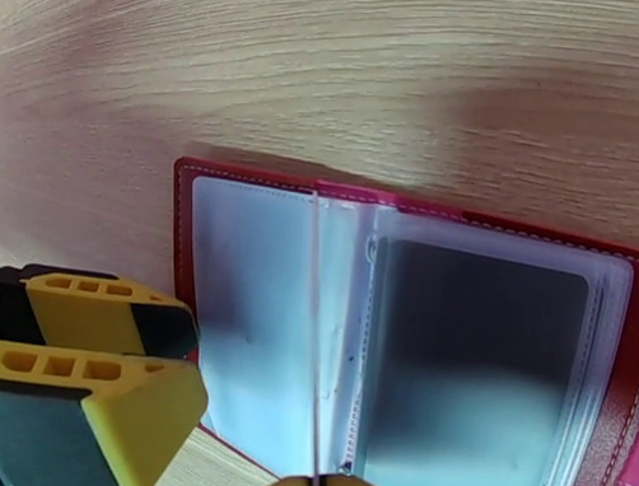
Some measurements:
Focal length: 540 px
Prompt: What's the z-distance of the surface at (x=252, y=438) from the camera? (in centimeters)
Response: Roughly 17 cm from the viewpoint.

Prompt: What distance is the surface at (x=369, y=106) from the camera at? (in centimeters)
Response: Somewhere near 14 cm.

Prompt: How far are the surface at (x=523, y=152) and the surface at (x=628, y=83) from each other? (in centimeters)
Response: Estimated: 3 cm.

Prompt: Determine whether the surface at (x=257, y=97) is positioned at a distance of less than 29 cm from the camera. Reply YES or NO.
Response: YES

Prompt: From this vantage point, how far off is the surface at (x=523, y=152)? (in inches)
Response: 5 in, roughly.

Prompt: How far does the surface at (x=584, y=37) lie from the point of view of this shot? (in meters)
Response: About 0.10 m.

